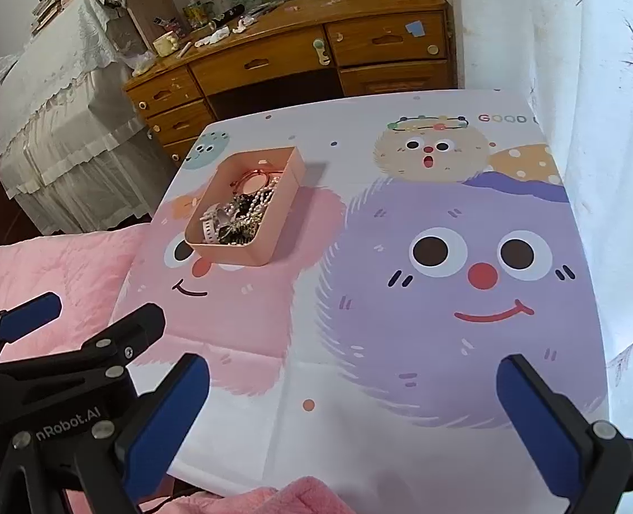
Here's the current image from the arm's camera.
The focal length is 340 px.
As far as I can tell, the point at (619, 327) is 8.7 in from the camera.
Depth comparison of the point at (335, 154) and the point at (193, 471): the farther is the point at (335, 154).
The image puts the point at (514, 507) at a depth of 8.0 in.
The point at (489, 368) lies at a distance from the point at (507, 177) of about 10.2 in.
Of the point at (507, 177) and the point at (180, 134), the one with the larger depth is the point at (180, 134).
